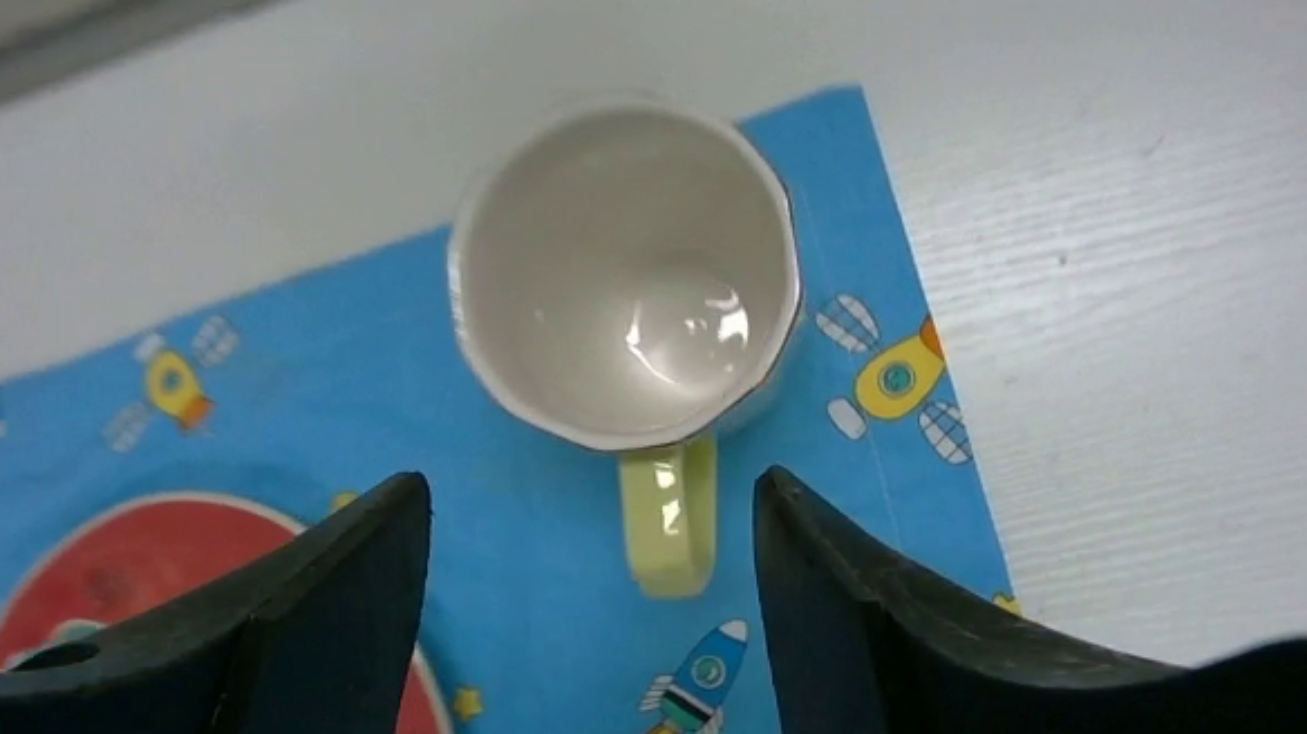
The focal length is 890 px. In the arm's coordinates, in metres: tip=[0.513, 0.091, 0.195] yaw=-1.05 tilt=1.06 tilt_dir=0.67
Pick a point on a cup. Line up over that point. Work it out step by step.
Cup: at (623, 265)
Going straight down, the gripper lands at: (667, 501)
Error right in the picture ~ -0.015 m
Error up in the picture ~ 0.064 m
Picture right, in the arm's axes = (cos(yaw), sin(yaw)) = (cos(-1.05), sin(-1.05)) = (0.498, -0.867)
Picture up, in the arm's axes = (-sin(yaw), cos(yaw)) = (0.867, 0.498)
Move = error right * picture right + error up * picture up = -0.015 * (0.498, -0.867) + 0.064 * (0.867, 0.498) = (0.048, 0.045) m
Target = tip + move = (0.513, 0.091) + (0.048, 0.045) = (0.561, 0.136) m
Distance to move = sqrt(0.048**2 + 0.045**2) = 0.066 m
Lined up to begin with (within 0.02 m)? 0.066 >= 0.02, so no
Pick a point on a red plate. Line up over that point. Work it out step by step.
Red plate: at (164, 544)
Going straight down, the gripper lands at: (667, 501)
Error right in the picture ~ -0.216 m
Error up in the picture ~ -0.010 m
Picture right, in the arm's axes = (cos(yaw), sin(yaw)) = (cos(-1.05), sin(-1.05)) = (0.498, -0.867)
Picture up, in the arm's axes = (-sin(yaw), cos(yaw)) = (0.867, 0.498)
Move = error right * picture right + error up * picture up = -0.216 * (0.498, -0.867) + (-0.010) * (0.867, 0.498) = (-0.116, 0.182) m
Target = tip + move = (0.513, 0.091) + (-0.116, 0.182) = (0.397, 0.273) m
Distance to move = sqrt((-0.116)**2 + 0.182**2) = 0.216 m
Lined up to begin with (within 0.02 m)? 0.216 >= 0.02, so no
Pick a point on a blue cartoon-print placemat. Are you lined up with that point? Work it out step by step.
Blue cartoon-print placemat: at (289, 394)
Going straight down, the gripper lands at: (667, 501)
Error right in the picture ~ -0.171 m
Error up in the picture ~ 0.047 m
Picture right, in the arm's axes = (cos(yaw), sin(yaw)) = (cos(-1.05), sin(-1.05)) = (0.498, -0.867)
Picture up, in the arm's axes = (-sin(yaw), cos(yaw)) = (0.867, 0.498)
Move = error right * picture right + error up * picture up = -0.171 * (0.498, -0.867) + 0.047 * (0.867, 0.498) = (-0.044, 0.172) m
Target = tip + move = (0.513, 0.091) + (-0.044, 0.172) = (0.469, 0.263) m
Distance to move = sqrt((-0.044)**2 + 0.172**2) = 0.178 m
Lined up (within 0.02 m)? 0.178 >= 0.02, so no
